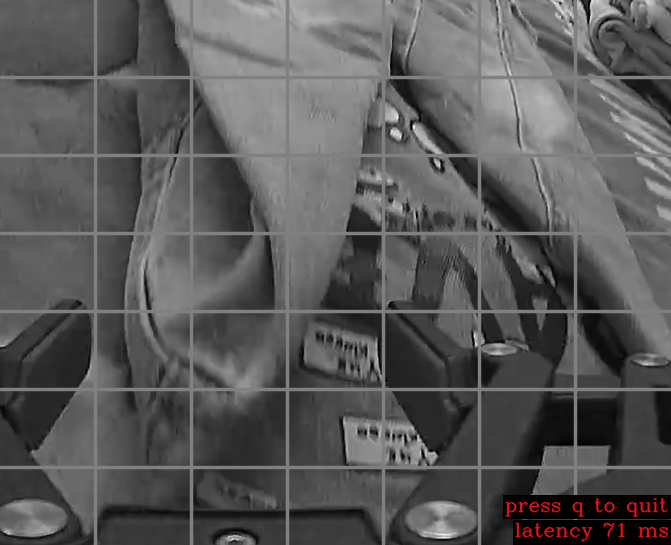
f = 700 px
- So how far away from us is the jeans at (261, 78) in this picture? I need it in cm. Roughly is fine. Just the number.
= 20
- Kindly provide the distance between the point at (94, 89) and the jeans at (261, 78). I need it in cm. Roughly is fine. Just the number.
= 6
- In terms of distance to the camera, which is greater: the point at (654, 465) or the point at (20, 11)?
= point at (20, 11)
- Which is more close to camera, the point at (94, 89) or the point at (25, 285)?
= point at (25, 285)
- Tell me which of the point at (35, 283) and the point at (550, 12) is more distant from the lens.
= point at (550, 12)
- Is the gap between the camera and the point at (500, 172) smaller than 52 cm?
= Yes
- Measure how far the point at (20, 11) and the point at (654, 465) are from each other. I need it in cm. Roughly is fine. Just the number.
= 23
